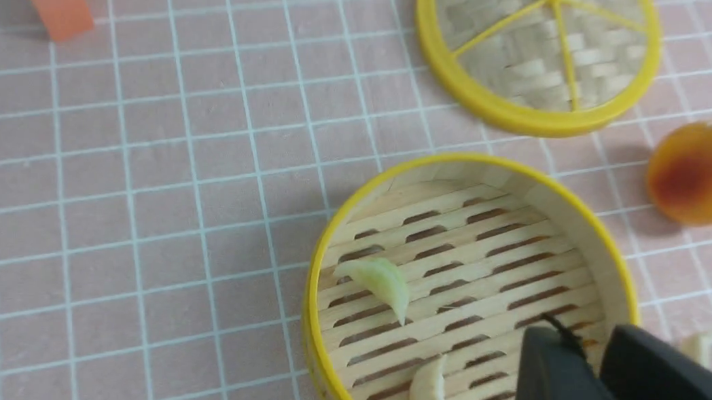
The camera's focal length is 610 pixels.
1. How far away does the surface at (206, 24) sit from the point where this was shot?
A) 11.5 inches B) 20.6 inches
B)
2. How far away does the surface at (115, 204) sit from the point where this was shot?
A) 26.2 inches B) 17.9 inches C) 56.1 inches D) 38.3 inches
B)
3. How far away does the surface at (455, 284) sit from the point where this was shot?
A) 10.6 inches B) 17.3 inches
B)
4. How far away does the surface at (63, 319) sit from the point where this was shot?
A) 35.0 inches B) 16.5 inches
B)
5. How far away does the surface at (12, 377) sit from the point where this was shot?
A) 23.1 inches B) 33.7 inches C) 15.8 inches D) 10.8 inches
C)
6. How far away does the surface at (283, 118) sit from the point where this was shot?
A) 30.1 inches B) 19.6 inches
B)
